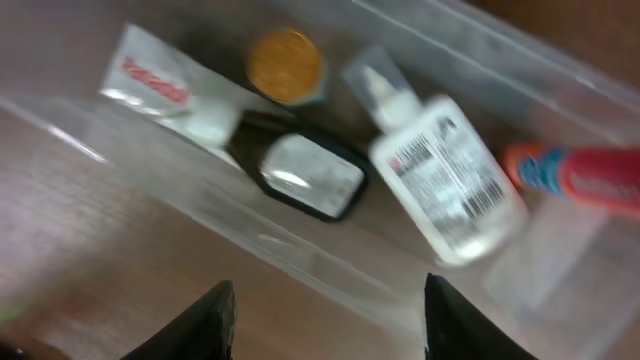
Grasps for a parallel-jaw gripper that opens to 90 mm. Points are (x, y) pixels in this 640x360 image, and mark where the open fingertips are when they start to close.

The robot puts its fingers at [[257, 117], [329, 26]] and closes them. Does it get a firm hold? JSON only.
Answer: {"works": false, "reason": "blocked"}

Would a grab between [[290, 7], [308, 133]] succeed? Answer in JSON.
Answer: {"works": false, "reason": "blocked"}

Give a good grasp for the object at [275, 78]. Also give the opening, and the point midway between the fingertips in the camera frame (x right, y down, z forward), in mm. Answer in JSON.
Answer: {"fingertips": [[252, 32], [347, 110]], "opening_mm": 80, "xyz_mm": [-11, -69, 209]}

